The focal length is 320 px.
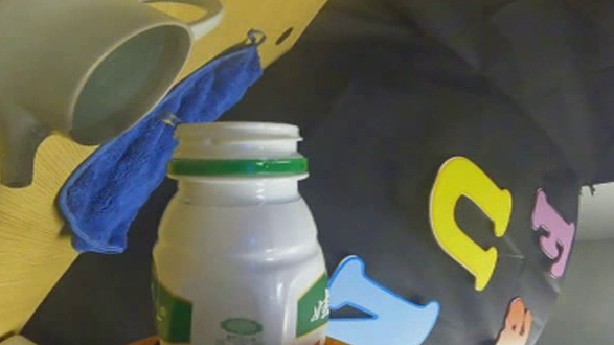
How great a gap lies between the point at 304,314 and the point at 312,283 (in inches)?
0.46

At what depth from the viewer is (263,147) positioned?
9.6cm

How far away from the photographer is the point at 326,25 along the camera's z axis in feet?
2.403

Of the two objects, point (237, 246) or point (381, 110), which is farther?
point (381, 110)

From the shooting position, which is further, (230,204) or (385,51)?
(385,51)

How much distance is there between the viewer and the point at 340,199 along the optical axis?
0.598 metres

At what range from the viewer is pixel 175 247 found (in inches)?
3.48

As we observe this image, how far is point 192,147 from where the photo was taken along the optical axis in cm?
9.0

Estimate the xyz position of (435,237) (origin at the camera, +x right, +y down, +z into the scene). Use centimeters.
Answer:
(28.5, 13.6, 62.0)

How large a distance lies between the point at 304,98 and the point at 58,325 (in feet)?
2.233

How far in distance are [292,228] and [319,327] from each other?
1.71 inches

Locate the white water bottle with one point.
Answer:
(240, 296)

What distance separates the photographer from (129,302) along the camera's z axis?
0.394 m

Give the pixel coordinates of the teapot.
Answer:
(47, 66)

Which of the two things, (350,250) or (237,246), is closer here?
(237,246)

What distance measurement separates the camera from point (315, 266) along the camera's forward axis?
10.2 centimetres

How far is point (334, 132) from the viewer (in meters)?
0.625

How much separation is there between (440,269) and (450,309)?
0.112 meters

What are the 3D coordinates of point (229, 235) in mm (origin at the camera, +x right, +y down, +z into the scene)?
(-24, 22, 93)
